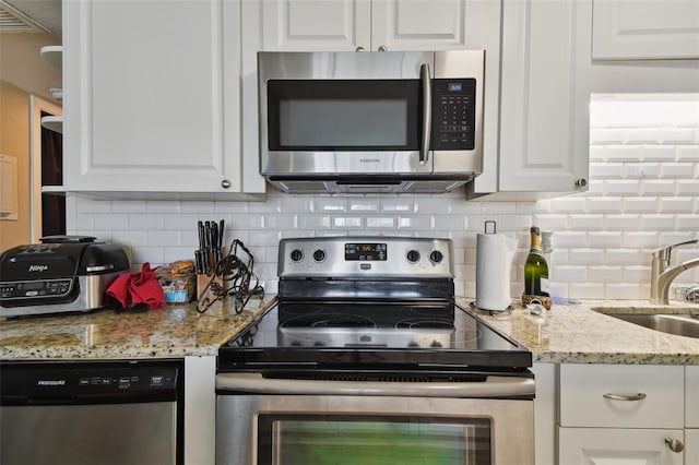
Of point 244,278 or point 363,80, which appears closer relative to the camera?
point 363,80

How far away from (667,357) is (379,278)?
873 millimetres

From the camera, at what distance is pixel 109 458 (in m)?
0.85

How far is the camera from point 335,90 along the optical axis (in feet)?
3.73

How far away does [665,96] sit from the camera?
129 centimetres

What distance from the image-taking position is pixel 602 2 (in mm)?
1181

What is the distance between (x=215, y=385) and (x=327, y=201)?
897 millimetres

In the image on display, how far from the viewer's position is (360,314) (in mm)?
1239

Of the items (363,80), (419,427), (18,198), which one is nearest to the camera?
(419,427)

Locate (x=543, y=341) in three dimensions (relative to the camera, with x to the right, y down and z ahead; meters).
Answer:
(0.53, 0.30, 0.92)

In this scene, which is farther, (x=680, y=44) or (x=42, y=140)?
(x=42, y=140)

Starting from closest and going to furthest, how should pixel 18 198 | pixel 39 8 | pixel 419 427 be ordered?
pixel 419 427 → pixel 39 8 → pixel 18 198

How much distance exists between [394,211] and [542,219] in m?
0.66

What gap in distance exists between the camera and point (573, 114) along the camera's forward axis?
118cm

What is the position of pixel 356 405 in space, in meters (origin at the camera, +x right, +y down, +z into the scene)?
(0.02, 0.42, 0.82)

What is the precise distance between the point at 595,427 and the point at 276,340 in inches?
33.7

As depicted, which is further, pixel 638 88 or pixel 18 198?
pixel 18 198

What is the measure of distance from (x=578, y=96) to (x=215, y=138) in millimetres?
1293

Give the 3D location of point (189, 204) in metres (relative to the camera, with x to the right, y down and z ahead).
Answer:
(-0.73, -0.13, 1.55)

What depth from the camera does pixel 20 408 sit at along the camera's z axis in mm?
854

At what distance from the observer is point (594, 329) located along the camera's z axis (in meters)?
1.04

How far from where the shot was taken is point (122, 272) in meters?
1.36

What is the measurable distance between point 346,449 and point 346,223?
90 centimetres
